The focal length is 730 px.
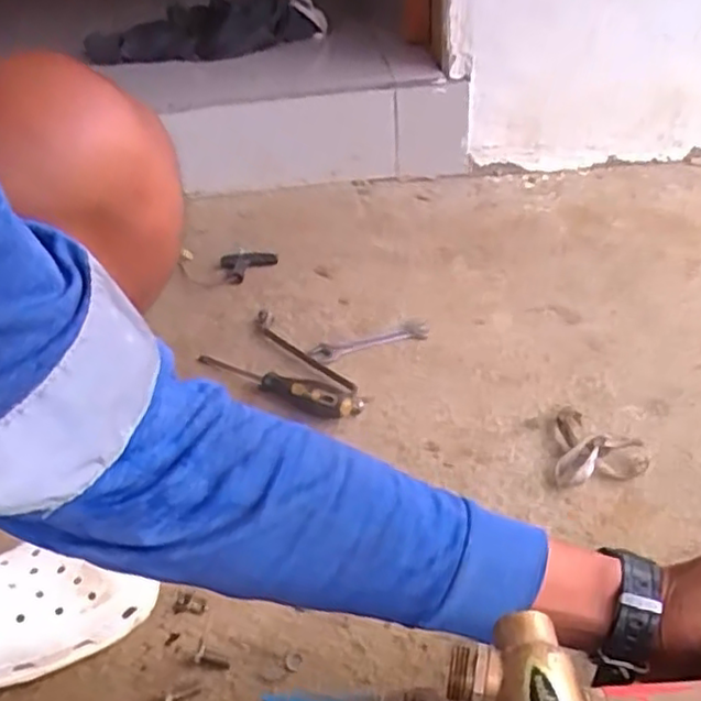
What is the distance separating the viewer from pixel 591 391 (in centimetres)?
79.8

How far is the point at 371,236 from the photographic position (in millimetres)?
1063

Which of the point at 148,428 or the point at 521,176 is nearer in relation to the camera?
the point at 148,428

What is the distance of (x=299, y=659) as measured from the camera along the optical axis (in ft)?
1.910

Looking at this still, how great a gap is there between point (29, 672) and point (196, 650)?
12.4cm

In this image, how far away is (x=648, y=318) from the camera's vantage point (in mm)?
891

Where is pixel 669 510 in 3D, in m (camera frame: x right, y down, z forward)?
(0.300, 0.150, 0.678)

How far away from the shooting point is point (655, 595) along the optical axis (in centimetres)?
38.7

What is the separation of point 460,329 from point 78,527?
628 millimetres

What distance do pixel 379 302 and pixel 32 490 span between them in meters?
0.680

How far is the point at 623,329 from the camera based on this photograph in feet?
2.892

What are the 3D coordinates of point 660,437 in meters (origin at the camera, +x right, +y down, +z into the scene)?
(0.319, 0.089, 0.742)

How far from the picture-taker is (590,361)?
0.843 metres

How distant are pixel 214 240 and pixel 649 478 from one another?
0.670 m

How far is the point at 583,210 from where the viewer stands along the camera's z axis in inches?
43.27

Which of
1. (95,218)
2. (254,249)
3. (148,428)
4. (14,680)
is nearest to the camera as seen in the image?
(148,428)

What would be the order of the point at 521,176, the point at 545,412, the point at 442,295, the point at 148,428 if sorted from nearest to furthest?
the point at 148,428, the point at 545,412, the point at 442,295, the point at 521,176

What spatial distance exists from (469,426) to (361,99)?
592mm

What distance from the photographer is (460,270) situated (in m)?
1.004

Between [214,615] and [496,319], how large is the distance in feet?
1.627

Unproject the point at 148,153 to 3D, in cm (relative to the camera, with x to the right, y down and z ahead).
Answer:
(-9.4, -9.2, 34.1)

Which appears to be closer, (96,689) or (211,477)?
(211,477)

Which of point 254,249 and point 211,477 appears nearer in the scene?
point 211,477
